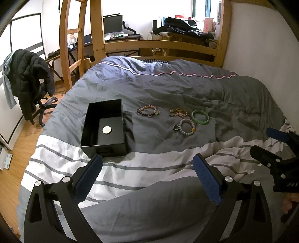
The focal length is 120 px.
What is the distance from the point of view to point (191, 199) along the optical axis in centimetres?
17.9

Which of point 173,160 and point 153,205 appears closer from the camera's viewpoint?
point 153,205

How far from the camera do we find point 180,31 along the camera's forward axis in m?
0.719

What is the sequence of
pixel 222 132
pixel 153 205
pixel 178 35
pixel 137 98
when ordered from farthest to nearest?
pixel 178 35, pixel 137 98, pixel 222 132, pixel 153 205

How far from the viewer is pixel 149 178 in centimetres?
26.2

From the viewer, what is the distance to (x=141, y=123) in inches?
15.43

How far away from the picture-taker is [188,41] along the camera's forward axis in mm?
799

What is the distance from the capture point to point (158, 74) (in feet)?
2.062

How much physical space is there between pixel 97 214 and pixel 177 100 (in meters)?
0.450

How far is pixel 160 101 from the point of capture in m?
0.450

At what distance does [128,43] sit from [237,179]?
3.335 ft

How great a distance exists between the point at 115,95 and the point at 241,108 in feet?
2.003

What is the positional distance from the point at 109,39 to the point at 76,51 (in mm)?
771

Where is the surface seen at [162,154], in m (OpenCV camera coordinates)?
(0.039, 0.082, 0.312)

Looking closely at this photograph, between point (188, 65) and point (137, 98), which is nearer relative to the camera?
point (137, 98)

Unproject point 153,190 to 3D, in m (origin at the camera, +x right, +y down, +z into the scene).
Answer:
(0.009, 0.129, 0.199)

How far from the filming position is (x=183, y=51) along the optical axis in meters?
0.861

